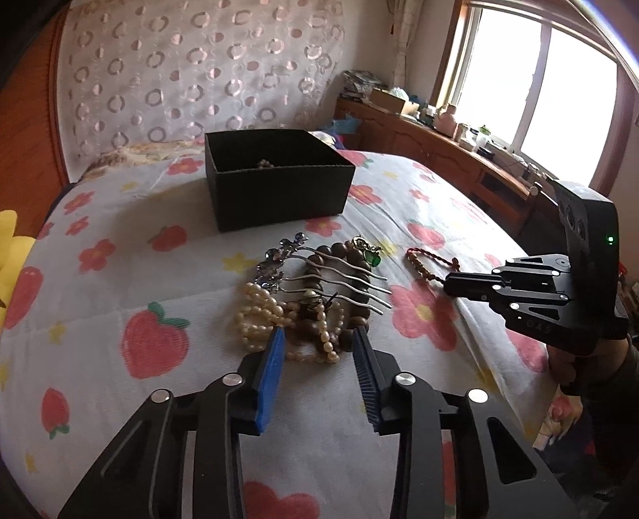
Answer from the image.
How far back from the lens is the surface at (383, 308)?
17.5 centimetres
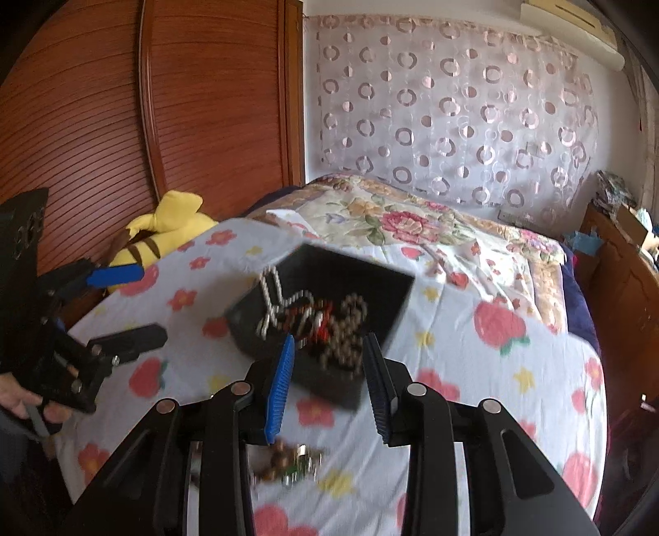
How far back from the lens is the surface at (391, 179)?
194.5 centimetres
